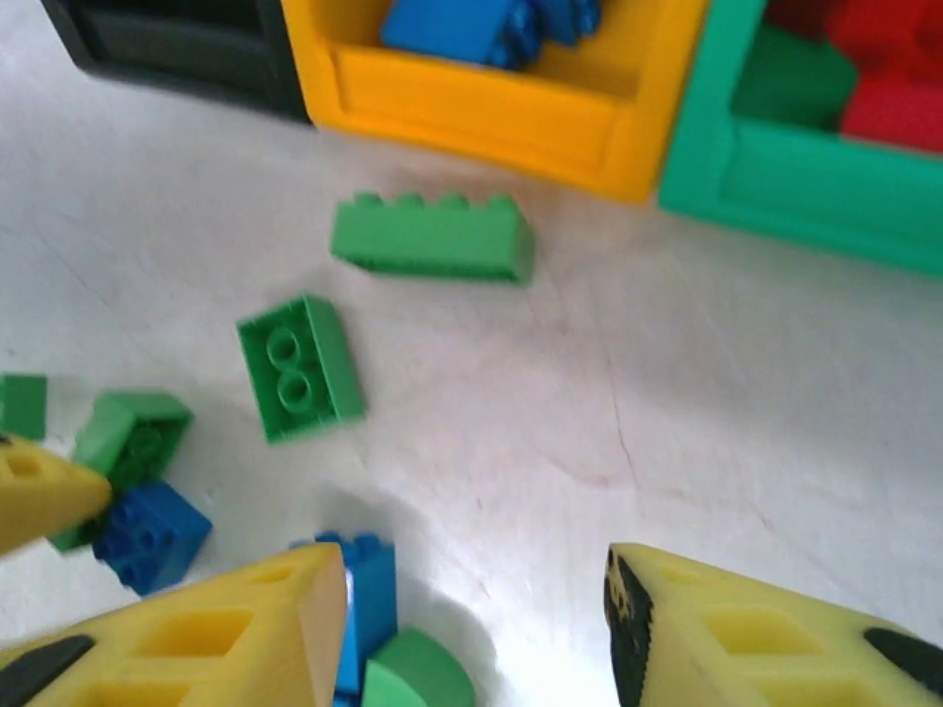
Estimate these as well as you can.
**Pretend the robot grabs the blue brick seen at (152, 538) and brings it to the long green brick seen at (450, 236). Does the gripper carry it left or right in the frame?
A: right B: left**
A

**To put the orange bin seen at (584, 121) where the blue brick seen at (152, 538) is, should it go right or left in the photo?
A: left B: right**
A

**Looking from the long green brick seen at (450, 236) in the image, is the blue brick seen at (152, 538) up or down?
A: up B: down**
B

